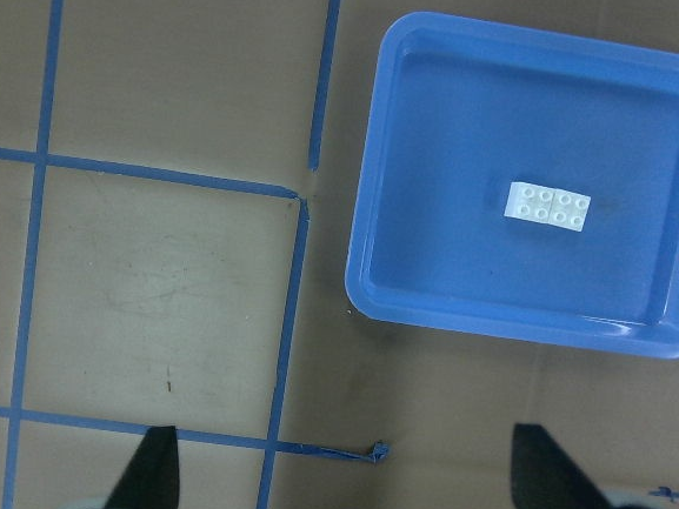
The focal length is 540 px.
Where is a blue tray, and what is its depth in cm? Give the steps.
Pixel: (484, 106)
Edges: (509, 336), (551, 33)
Span in the image = √((551 - 509)² + (336 - 33)²) = 306 px
Real span ≈ 26.5 cm
Distance from the camera = focal length × real span / span in the image = 540 × 26.5 / 306 = 46.8 cm
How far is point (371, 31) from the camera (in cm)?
49.1
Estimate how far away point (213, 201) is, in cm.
50.2
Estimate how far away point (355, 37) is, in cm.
49.2
